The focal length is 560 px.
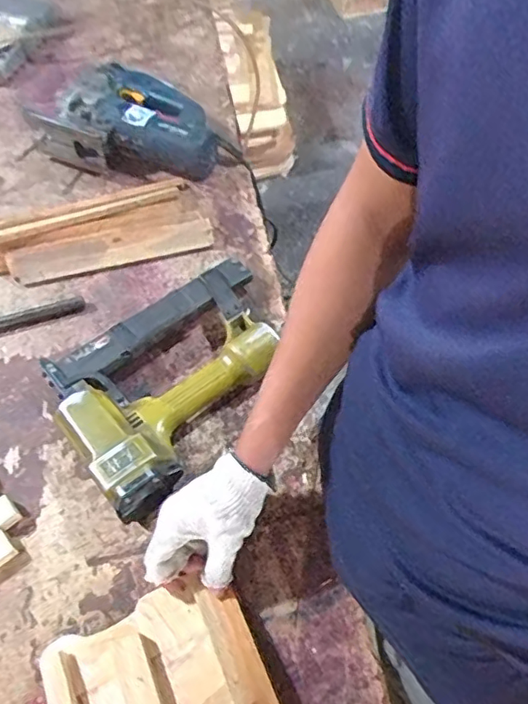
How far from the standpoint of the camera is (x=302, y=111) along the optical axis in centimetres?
191.3

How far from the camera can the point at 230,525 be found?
0.513m

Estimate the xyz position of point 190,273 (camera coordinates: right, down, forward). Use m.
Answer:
(-0.095, -0.100, 0.766)

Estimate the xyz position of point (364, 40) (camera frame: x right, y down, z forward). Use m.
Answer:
(0.351, -1.067, 2.026)

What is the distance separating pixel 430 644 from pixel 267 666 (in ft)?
0.607

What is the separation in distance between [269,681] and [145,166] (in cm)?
67.5

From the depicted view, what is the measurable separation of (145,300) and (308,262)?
0.335 m

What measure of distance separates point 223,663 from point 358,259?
373 millimetres

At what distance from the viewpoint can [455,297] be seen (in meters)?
0.305

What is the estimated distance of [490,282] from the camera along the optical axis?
26.7 cm

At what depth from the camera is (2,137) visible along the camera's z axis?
3.027 feet

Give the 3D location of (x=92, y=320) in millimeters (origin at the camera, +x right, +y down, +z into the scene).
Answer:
(-215, -37, 733)

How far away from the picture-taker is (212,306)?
0.704 meters

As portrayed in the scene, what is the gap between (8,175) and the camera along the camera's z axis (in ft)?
2.861

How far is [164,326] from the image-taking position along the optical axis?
67.8 centimetres

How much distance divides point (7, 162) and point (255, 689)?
79.6 centimetres

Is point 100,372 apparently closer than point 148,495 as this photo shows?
No

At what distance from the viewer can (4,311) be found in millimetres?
742

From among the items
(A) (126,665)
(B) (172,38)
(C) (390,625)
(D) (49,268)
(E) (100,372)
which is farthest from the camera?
(B) (172,38)

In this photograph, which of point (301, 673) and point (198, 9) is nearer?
point (301, 673)

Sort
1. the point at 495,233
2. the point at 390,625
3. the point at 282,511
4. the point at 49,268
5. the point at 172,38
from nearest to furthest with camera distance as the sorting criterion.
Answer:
the point at 495,233, the point at 390,625, the point at 282,511, the point at 49,268, the point at 172,38

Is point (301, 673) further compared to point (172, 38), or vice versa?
point (172, 38)
